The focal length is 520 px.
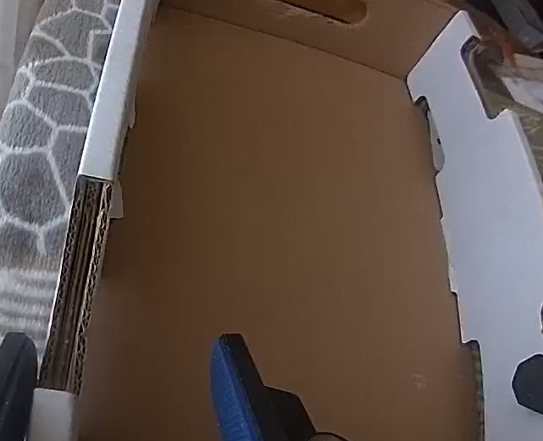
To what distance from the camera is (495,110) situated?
24.0 centimetres

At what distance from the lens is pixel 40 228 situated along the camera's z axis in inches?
6.90

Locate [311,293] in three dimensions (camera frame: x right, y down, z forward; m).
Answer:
(0.016, 0.028, 0.206)

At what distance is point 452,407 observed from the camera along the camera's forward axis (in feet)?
0.672

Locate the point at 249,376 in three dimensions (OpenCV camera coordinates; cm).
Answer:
(-0.3, 3.0, 10.0)

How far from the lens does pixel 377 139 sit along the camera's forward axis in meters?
0.270

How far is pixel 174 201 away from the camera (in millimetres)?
201

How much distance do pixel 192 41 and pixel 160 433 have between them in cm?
18.9

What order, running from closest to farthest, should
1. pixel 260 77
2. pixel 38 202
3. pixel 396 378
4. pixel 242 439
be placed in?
pixel 242 439, pixel 38 202, pixel 396 378, pixel 260 77

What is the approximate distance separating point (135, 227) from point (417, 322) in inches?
4.95

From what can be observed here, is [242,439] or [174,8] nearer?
[242,439]

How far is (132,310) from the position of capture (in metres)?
0.172

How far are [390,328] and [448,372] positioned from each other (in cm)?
3.5

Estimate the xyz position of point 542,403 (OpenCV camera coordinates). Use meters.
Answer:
(0.103, 0.063, 0.164)

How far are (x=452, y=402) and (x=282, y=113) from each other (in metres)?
0.153

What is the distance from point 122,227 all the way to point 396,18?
19.9 centimetres

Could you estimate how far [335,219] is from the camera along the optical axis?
22.9 cm

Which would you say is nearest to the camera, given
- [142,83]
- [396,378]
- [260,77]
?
[396,378]

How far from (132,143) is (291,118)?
3.23 inches

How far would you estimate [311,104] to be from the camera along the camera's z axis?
0.863ft

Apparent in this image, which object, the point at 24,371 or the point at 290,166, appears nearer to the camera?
the point at 24,371

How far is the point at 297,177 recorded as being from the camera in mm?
233

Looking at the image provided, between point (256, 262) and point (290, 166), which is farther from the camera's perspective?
point (290, 166)
